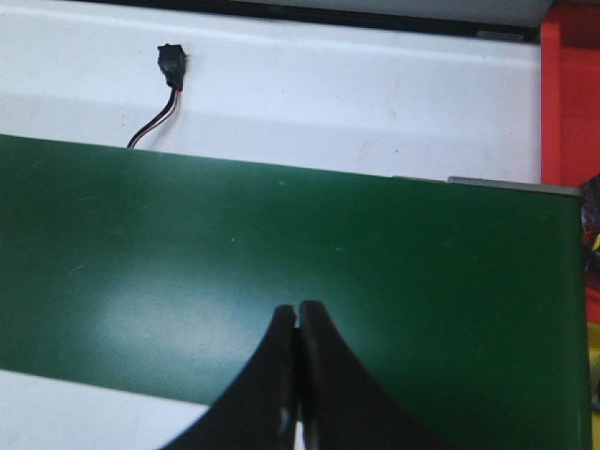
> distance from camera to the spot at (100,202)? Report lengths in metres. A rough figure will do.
~0.29 metres
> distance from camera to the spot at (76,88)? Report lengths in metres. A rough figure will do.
~0.40 metres
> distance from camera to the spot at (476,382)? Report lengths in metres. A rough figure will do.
~0.24 metres
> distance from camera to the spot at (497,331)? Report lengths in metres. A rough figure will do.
~0.25 metres
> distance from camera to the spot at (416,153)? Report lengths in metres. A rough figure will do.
~0.36 metres
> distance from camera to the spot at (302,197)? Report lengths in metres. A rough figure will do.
~0.28 metres
